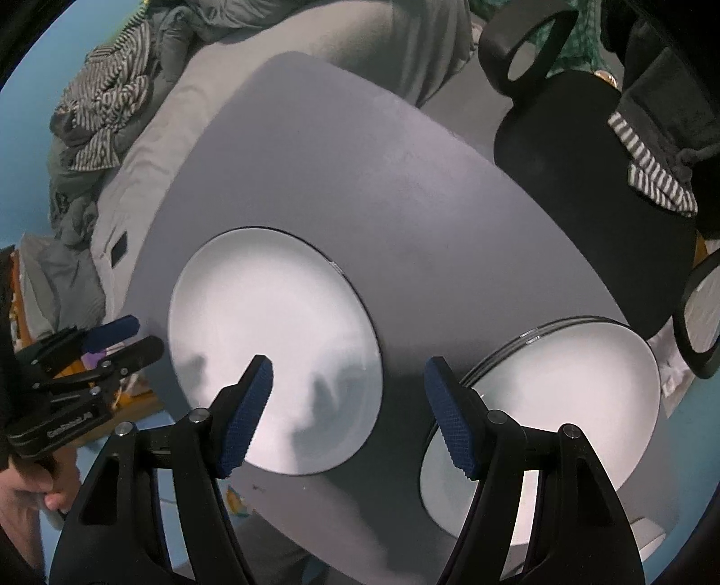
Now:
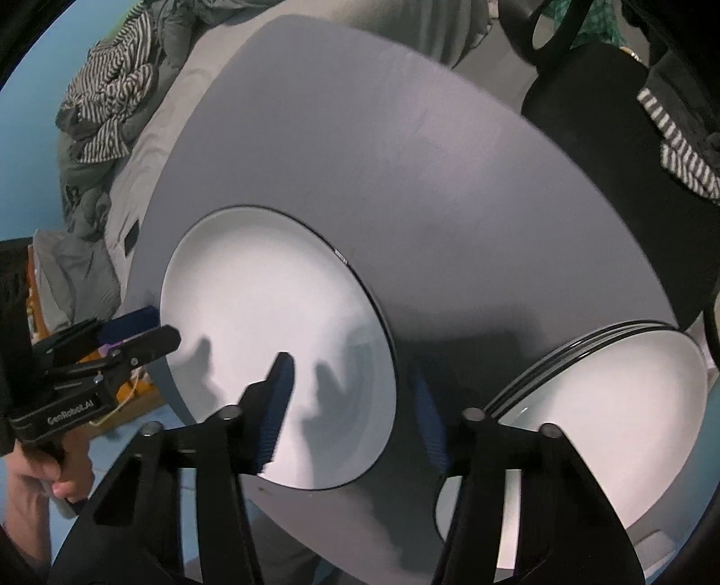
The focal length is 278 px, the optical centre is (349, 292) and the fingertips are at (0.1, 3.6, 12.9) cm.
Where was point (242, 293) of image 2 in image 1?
[246, 306]
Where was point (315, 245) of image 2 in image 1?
[313, 258]
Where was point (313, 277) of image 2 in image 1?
[313, 288]
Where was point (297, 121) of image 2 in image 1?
[297, 154]
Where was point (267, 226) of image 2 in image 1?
[270, 243]
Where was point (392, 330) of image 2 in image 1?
[382, 335]
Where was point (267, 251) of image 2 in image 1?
[270, 265]
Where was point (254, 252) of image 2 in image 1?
[258, 267]
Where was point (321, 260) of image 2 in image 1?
[319, 272]
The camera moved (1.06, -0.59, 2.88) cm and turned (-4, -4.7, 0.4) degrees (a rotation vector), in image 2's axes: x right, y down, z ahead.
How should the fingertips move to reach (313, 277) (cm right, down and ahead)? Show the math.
In image 1: (313, 288)
Lens distortion: small
With the camera's turn undone = (313, 288) rotated by (4, 4.7, -0.4) degrees = (336, 269)
Disparity in x = 336 - 313 = 23 px
Pixels from centre = 336 - 349 = -13 px
Depth = (focal length · move right - pixels from centre · move ahead) / disparity = (278 · 1.06 - (-13) · 2.88) / 23 = (294.68 - (-37.44)) / 23 = 332.12 / 23 = 14.4 cm
Right of the camera = (x - centre x) · depth / focal length = (313 - 349) · 14.4 / 278 = -1.9 cm
Down from the camera = (y - centre y) · depth / focal length = (277 - 292) · 14.4 / 278 = -0.8 cm
From the fingertips = (right, down, depth) - fingertips = (-1.9, -0.8, 14.4) - (0.1, 3.6, 12.9) = (-2.0, -4.4, 1.5) cm
Would the fingertips close on that exact spot? no
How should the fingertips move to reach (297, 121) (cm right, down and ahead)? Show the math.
In image 1: (297, 154)
Lens distortion: too large to triangulate
Depth ≈ 13.8 cm
Right of the camera ≈ -3.0 cm
Down from the camera ≈ -10.0 cm
From the fingertips = (right, down, depth) - fingertips = (-3.0, -10.0, 13.8) - (0.1, 3.6, 12.9) = (-3.1, -13.6, 0.9) cm
Would the fingertips close on that exact spot? no
